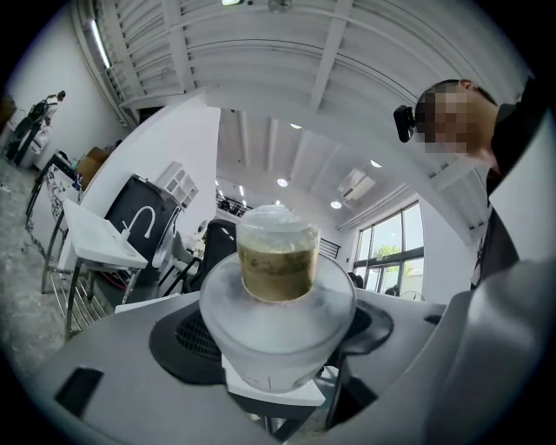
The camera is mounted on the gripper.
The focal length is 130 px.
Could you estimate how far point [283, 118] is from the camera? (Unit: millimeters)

1231

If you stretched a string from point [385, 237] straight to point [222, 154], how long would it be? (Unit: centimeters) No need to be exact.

882

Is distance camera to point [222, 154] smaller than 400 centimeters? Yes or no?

no

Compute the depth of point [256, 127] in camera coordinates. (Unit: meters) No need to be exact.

5.10

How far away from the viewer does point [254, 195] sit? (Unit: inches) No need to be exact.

291

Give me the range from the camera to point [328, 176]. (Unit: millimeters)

5611

